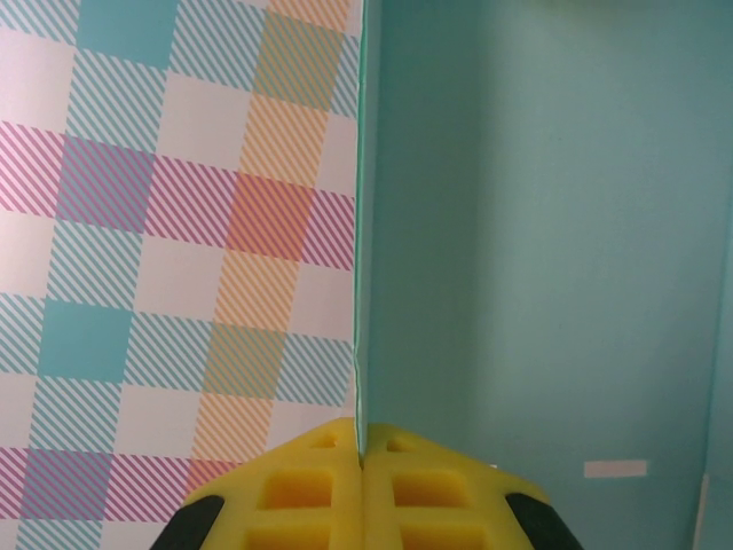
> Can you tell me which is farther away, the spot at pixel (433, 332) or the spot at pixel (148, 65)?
The spot at pixel (148, 65)
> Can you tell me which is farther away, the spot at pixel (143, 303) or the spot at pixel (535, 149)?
The spot at pixel (143, 303)
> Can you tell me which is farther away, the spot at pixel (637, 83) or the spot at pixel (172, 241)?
The spot at pixel (172, 241)
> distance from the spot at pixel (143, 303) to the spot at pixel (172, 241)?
Roughly 7.7 centimeters
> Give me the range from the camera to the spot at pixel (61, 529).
Roughly 52.7 centimeters
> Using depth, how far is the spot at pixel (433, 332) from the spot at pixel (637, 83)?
Roughly 8.6 centimeters
